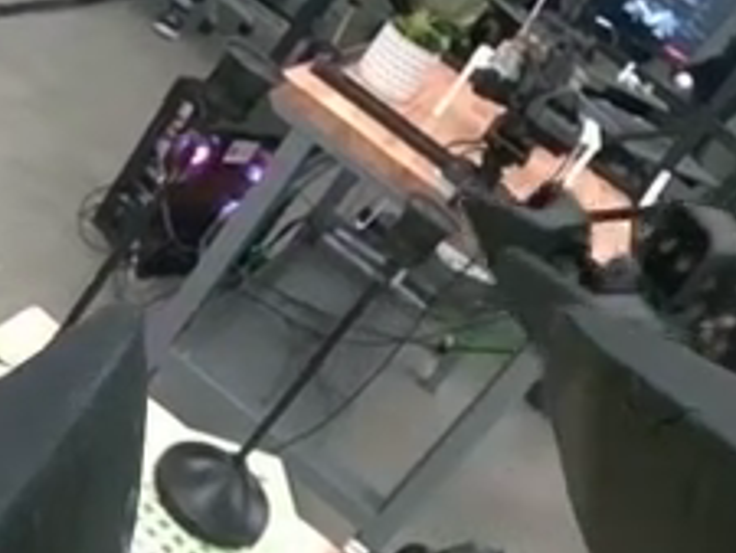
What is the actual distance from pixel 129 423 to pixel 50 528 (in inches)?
0.88

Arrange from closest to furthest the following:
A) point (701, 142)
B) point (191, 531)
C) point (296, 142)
point (191, 531)
point (296, 142)
point (701, 142)

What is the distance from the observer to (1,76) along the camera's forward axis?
307.8 centimetres

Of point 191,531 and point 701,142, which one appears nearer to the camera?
point 191,531

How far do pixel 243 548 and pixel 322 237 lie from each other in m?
2.399

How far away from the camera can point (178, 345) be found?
2.138 metres

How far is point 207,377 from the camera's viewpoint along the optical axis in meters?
2.119

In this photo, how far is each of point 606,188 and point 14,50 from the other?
6.251ft

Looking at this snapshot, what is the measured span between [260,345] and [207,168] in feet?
1.591

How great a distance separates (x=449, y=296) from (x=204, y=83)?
93.3 centimetres

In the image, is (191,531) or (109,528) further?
(191,531)

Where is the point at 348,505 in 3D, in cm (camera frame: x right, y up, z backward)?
(-4.7, -45.5, -218.5)

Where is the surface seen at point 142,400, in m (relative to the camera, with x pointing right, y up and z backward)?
(-0.021, -0.012, -0.099)

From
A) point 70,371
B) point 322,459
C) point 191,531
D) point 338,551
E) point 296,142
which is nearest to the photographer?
point 70,371

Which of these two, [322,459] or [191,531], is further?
[322,459]

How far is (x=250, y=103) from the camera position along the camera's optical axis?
2617 millimetres

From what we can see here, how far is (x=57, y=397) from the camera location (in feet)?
0.267

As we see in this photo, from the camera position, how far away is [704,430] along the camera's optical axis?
0.081 metres

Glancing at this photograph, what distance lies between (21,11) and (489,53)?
1994 mm

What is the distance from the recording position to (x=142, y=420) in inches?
3.98

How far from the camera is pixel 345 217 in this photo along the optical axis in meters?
3.154

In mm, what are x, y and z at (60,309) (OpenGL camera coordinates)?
(-709, -75, -2392)

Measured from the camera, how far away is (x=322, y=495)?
87.88 inches
